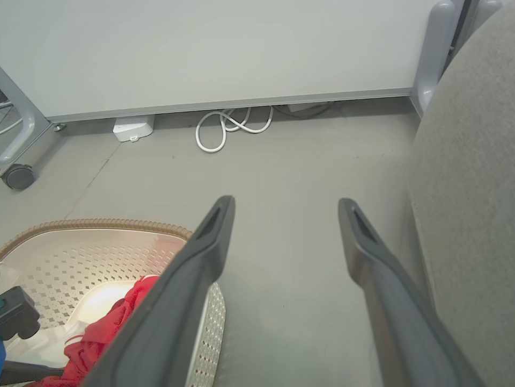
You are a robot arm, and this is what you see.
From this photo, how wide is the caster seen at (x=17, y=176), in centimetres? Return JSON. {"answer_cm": 6.7}
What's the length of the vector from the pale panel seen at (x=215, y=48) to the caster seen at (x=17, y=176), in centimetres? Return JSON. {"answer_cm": 57.1}
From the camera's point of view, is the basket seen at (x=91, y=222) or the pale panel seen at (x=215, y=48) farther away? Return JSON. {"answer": "pale panel"}
